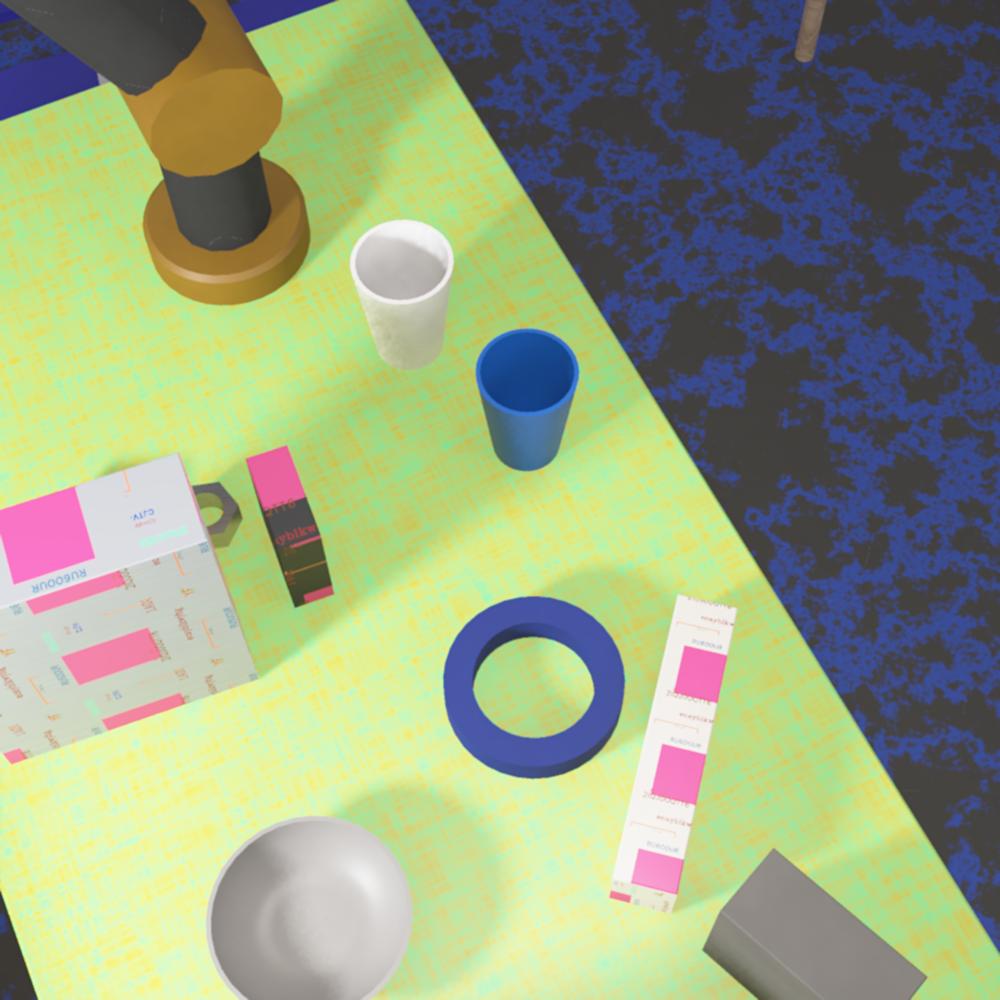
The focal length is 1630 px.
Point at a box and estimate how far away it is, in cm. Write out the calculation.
Location: (673, 755)
Edge pixels: (640, 905), (710, 602)
Apparent span = √((710 - 640)² + (905 - 602)²) = 311 px
True span ≈ 18.7 cm
Distance = focal length · true span / apparent span = 1630 · 18.7 / 311 = 98.0 cm
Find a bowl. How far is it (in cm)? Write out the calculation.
Location: (309, 913)
Edge pixels: (207, 907), (411, 907)
Apparent span = 411 - 207 = 204 px
True span ≈ 11.7 cm
Distance = focal length · true span / apparent span = 1630 · 11.7 / 204 = 93.5 cm
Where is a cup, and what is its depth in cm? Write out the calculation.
Location: (404, 275)
Edge pixels: (388, 222), (434, 360)
Apparent span = √((434 - 388)² + (360 - 222)²) = 145 px
True span ≈ 10.4 cm
Distance = focal length · true span / apparent span = 1630 · 10.4 / 145 = 116.9 cm
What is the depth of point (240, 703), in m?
1.024
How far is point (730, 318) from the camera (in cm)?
220.8
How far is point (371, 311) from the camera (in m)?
1.075
